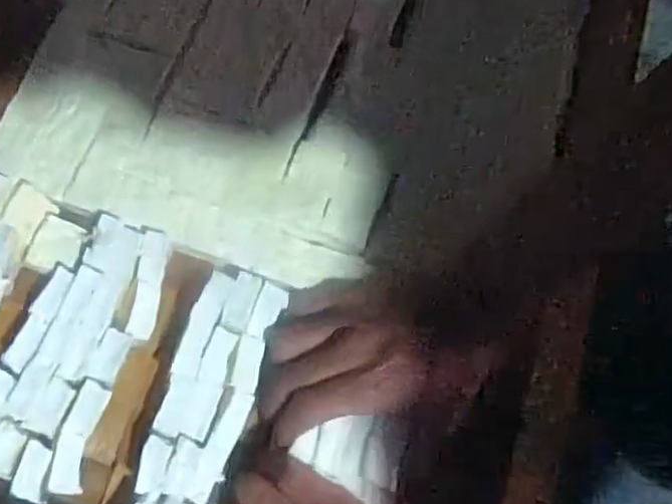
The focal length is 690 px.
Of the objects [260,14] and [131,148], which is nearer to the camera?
[131,148]

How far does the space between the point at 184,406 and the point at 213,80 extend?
0.235 metres

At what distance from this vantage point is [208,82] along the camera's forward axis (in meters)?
0.488

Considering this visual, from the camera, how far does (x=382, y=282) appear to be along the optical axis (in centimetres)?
46.6

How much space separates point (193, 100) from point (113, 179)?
0.083 meters

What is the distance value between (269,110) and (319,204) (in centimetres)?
7.9

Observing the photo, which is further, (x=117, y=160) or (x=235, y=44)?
(x=235, y=44)

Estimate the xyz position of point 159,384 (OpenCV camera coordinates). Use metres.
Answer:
(-0.114, 0.083, 0.427)

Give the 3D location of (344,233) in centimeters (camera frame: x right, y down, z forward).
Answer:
(0.2, -1.4, 46.7)

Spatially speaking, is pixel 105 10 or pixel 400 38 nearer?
pixel 105 10

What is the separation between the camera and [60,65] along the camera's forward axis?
0.466 m

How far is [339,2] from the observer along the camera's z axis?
53.6cm

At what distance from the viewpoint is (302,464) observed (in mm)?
396

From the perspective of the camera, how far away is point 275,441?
402 millimetres

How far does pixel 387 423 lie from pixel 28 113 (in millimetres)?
314

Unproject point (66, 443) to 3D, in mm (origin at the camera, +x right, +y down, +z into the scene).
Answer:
(-155, 110, 378)

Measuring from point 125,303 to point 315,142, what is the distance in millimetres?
177

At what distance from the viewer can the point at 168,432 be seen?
39.2 centimetres

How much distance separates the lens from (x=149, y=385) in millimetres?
426

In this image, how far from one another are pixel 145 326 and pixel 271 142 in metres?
0.159

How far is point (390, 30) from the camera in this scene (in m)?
0.543
